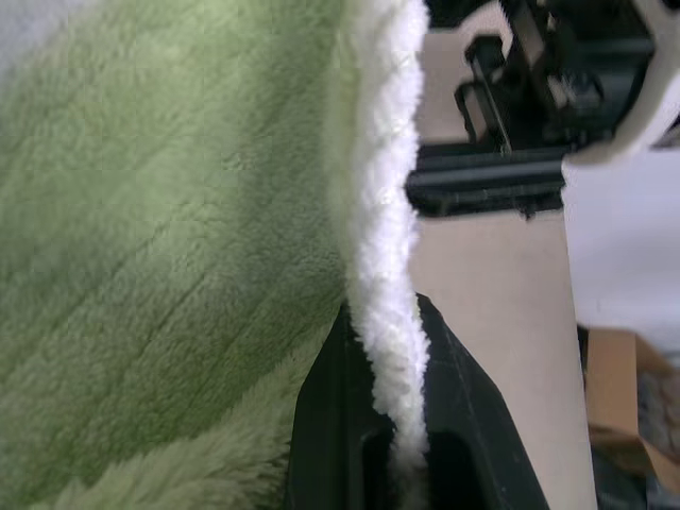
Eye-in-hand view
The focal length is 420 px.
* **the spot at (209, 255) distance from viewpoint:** 8.7 cm
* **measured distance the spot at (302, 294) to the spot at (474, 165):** 6.5 cm
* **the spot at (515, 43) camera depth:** 12.4 cm
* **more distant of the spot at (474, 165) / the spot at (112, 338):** the spot at (474, 165)
